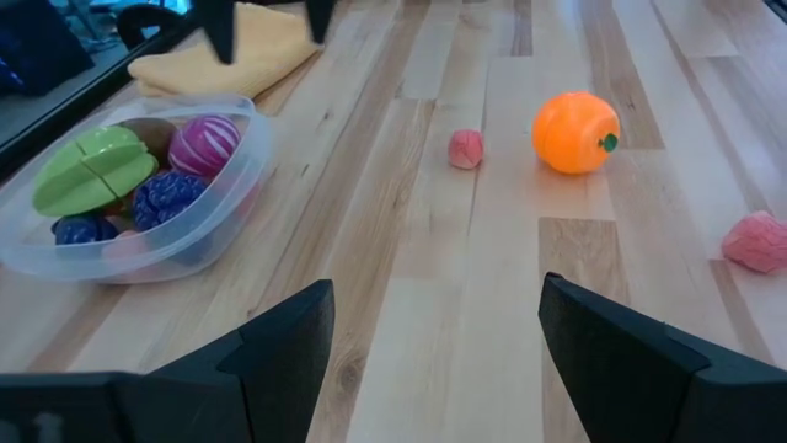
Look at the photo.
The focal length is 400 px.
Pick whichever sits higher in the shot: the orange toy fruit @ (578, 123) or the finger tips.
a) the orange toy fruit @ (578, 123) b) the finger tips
a
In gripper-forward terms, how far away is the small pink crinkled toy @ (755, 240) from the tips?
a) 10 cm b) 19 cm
a
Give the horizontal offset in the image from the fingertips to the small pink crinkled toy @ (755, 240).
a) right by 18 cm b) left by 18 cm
a
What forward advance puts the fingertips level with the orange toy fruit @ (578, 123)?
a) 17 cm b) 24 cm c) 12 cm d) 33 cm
a
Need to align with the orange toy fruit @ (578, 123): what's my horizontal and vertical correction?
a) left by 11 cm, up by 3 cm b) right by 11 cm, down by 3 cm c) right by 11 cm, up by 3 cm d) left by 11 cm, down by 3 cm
c
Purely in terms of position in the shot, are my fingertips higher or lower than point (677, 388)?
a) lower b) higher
b
